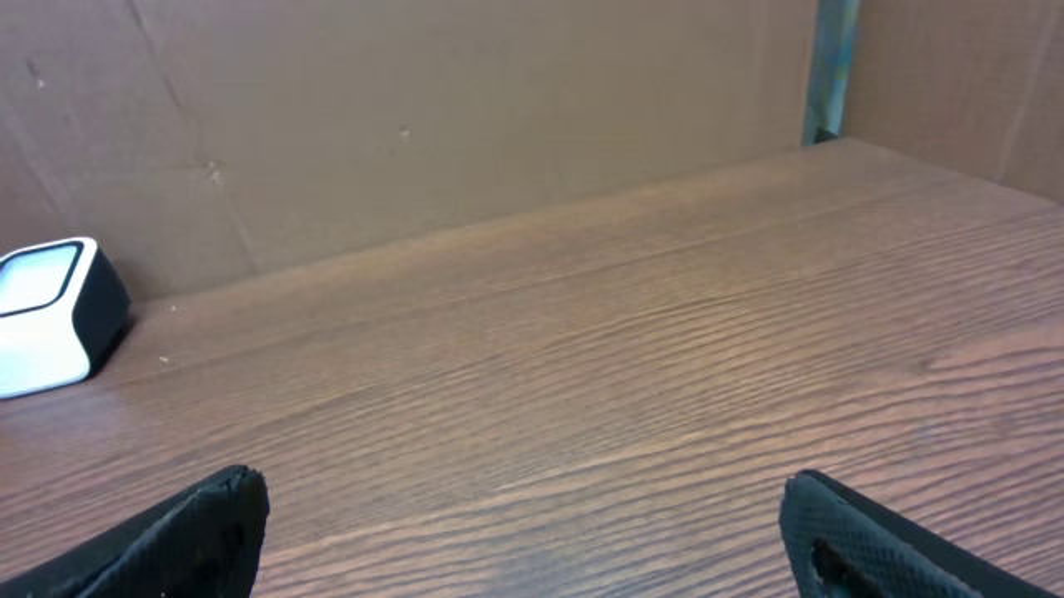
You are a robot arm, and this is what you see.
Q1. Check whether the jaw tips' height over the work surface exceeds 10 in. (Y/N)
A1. N.

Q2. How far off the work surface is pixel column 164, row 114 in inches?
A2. 6.9

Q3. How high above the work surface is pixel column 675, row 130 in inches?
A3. 2.2

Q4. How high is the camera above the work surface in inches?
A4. 9.5

